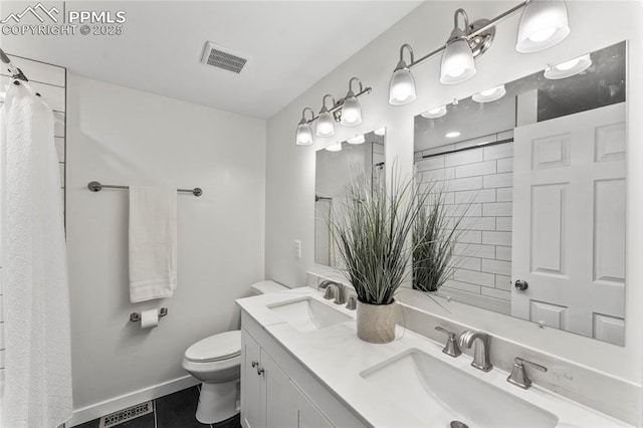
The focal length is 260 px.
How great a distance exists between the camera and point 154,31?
51.8 inches

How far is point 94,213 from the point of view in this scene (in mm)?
1767

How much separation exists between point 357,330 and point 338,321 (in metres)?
0.27

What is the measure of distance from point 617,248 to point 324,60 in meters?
1.51

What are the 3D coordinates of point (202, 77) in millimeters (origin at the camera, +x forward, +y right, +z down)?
(1733, -781, -893)

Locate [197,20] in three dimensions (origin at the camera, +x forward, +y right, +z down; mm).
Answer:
(1242, -583, -909)

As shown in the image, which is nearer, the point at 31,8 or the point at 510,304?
the point at 510,304

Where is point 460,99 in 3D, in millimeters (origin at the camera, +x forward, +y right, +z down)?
(1014, 534, -437)

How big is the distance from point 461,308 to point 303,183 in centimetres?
126

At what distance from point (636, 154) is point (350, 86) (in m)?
1.07

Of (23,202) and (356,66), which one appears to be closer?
(23,202)

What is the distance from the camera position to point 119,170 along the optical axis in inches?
72.7

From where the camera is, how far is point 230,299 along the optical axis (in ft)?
7.43

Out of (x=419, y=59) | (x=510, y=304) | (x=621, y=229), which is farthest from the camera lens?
(x=419, y=59)

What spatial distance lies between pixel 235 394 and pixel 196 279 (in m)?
0.87

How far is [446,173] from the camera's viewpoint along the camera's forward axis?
105 centimetres

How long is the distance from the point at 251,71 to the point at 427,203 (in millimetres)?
1354

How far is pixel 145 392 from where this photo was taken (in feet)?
6.20

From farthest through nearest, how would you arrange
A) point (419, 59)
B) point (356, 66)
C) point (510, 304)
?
point (356, 66)
point (419, 59)
point (510, 304)

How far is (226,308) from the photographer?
7.35 feet

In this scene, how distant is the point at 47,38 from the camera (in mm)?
1354

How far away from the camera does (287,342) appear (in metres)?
1.03
